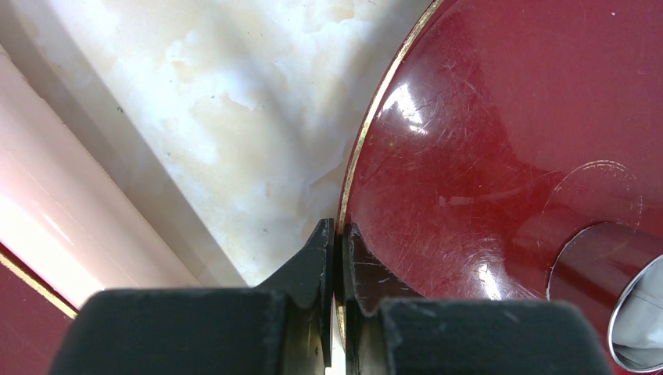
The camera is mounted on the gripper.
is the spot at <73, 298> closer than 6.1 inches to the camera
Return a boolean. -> True
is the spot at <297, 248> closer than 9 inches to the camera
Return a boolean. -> True
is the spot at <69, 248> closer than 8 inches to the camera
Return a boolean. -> True
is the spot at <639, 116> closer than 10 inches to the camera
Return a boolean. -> True
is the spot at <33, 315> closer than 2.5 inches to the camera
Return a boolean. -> False
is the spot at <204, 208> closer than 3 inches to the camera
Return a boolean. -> False
